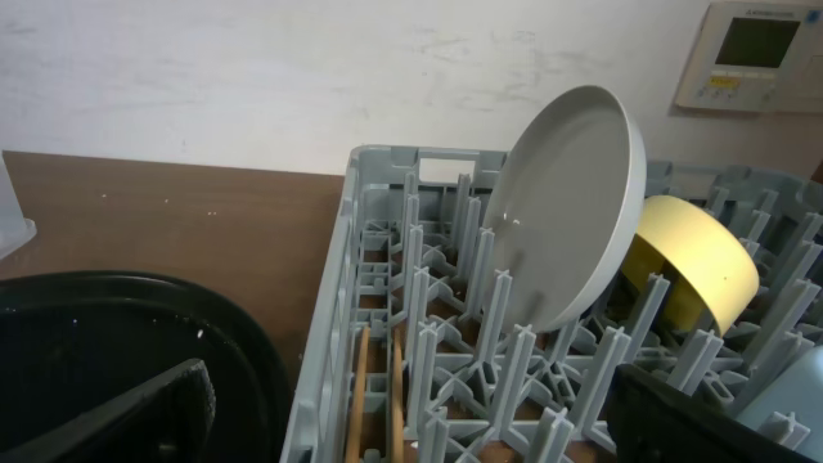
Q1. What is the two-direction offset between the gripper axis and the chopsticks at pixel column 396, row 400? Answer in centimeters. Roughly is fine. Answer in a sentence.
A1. The in-plane displacement from the gripper axis to the chopsticks at pixel column 396, row 400 amounts to 1 cm to the left and 14 cm down.

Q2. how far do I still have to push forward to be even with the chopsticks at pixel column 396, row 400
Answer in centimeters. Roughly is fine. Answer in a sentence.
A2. In the gripper's forward direction, the gap from the tips to the chopsticks at pixel column 396, row 400 measures 13 cm.

